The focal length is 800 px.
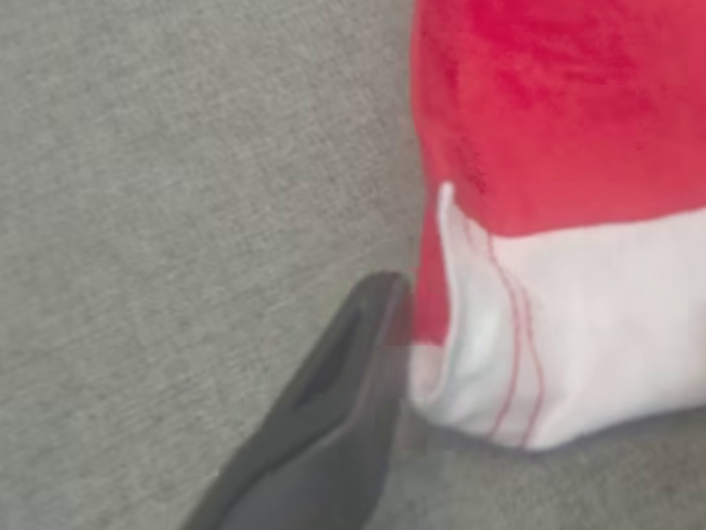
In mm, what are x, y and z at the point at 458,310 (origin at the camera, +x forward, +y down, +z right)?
(105, 6, 14)

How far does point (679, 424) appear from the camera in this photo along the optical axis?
10.2 centimetres

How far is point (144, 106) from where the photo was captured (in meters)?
0.141

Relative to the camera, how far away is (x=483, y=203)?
0.116 m

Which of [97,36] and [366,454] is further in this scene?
[97,36]

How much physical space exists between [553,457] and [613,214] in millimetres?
35

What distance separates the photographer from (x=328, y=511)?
0.264ft

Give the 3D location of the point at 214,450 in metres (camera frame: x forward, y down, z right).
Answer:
(0.112, 0.024, -0.017)

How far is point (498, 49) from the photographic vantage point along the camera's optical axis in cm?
12.6

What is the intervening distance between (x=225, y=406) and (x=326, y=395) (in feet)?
0.103

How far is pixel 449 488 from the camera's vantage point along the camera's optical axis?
0.104m

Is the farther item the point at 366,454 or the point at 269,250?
the point at 269,250

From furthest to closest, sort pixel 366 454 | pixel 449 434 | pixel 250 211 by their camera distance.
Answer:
pixel 250 211, pixel 449 434, pixel 366 454

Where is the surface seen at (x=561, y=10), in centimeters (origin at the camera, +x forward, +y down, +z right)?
(12.4, -4.1, 3.3)

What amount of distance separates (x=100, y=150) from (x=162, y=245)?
22 millimetres

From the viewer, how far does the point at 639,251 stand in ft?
0.353

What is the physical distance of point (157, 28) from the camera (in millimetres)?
150

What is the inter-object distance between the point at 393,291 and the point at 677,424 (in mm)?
42

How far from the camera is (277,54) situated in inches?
5.55

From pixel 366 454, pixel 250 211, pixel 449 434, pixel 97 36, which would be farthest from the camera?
pixel 97 36

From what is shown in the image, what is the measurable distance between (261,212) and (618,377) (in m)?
0.058

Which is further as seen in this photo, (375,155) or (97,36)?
(97,36)
